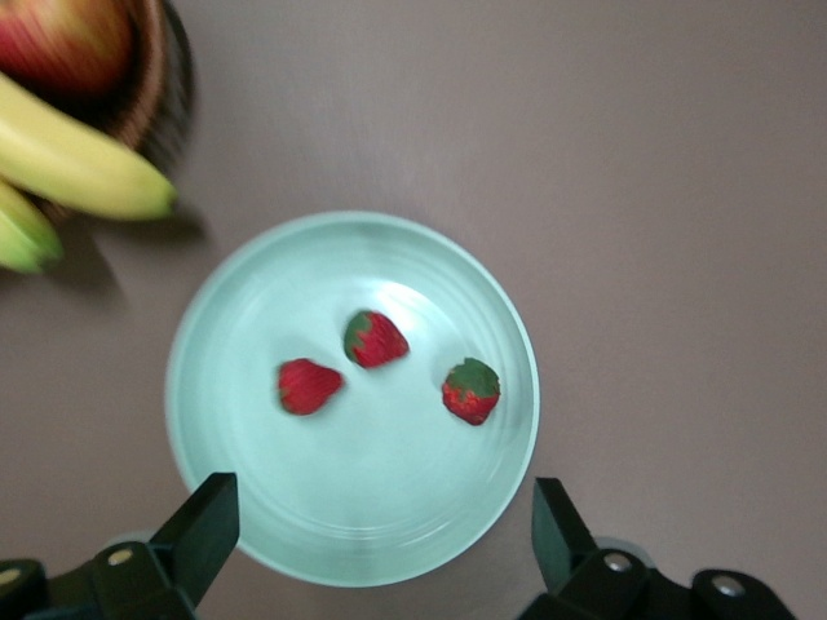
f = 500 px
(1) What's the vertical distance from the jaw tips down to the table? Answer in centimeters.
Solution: 12.9 cm
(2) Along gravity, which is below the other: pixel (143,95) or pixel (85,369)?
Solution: pixel (85,369)
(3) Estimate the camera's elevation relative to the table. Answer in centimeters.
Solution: 29.4 cm
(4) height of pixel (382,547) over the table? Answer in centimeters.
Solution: 1.6 cm
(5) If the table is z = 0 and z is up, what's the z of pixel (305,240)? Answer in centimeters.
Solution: 2.0 cm
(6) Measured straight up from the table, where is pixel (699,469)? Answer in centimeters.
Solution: 0.0 cm
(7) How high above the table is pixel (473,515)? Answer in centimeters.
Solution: 2.0 cm
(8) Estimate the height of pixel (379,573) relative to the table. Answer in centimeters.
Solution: 2.3 cm
